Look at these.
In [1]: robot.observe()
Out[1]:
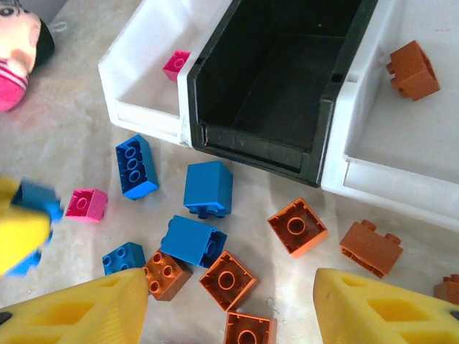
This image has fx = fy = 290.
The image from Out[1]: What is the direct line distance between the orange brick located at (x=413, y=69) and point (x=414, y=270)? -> 0.15 m
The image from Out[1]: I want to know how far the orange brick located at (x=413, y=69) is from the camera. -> 0.21 m
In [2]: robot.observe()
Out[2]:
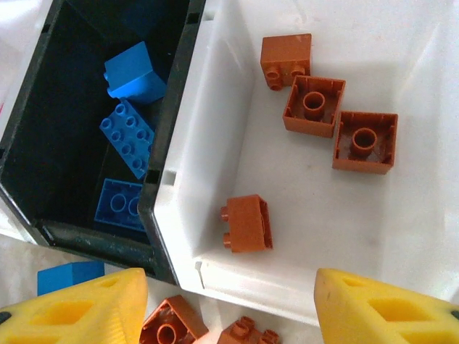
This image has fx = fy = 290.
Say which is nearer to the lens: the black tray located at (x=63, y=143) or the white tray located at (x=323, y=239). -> the white tray
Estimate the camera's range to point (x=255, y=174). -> 0.20 m
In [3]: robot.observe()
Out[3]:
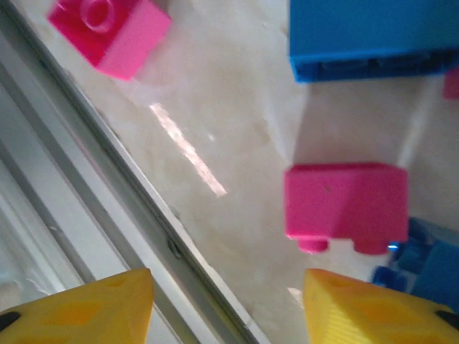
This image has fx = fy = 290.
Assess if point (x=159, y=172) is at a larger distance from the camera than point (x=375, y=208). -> yes
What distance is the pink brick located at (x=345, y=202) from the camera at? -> 0.08 m
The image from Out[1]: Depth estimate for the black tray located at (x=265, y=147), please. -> 0.22 m
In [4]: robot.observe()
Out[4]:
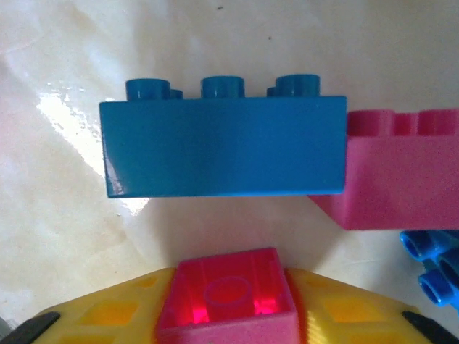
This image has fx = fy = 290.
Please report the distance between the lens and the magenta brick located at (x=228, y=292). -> 0.08 m
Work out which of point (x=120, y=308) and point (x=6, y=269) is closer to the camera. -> point (x=120, y=308)
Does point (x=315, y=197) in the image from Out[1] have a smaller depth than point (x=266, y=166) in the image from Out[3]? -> no
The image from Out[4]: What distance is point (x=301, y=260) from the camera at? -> 0.09 m
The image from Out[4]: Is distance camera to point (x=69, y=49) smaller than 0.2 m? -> yes
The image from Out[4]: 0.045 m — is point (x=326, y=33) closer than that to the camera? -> no
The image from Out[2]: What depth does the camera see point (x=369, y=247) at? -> 0.17 m
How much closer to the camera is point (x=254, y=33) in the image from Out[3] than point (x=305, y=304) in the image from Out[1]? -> 0.09 m
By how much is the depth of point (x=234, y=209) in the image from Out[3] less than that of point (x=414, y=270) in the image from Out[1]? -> 0.07 m
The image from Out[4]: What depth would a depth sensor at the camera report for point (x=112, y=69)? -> 0.08 m
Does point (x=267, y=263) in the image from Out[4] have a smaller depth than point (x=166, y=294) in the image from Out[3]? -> yes
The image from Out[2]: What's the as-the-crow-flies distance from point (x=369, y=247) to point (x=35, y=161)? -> 0.22 m
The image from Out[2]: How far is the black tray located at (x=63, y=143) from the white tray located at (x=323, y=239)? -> 0.19 m
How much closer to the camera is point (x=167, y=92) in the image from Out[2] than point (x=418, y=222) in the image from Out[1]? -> 0.05 m
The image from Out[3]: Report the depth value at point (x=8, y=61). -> 0.14 m
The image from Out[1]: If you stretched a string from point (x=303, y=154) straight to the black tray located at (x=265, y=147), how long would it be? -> 0.03 m
